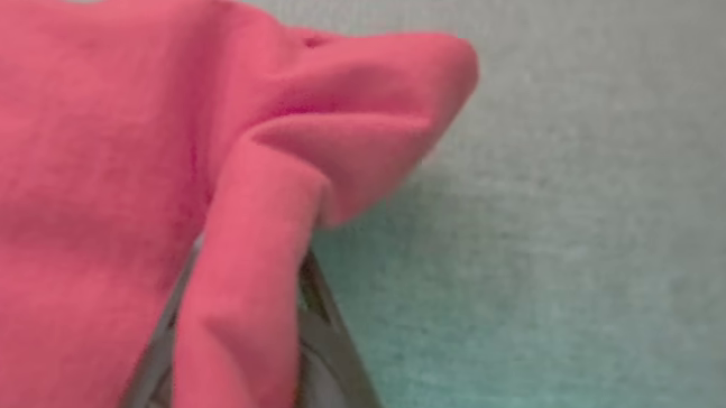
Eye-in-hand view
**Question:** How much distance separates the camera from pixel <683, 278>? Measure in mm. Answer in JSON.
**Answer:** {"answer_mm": 125}

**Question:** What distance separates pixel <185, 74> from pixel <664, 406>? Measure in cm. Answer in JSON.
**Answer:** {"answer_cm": 10.7}

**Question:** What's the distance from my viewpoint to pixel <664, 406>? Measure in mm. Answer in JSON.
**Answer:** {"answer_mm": 108}

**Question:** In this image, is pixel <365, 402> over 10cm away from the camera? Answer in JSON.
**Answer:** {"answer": false}

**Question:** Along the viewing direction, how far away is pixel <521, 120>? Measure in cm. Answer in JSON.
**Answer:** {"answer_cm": 15.5}

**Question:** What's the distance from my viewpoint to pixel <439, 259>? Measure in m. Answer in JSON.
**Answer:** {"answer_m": 0.125}

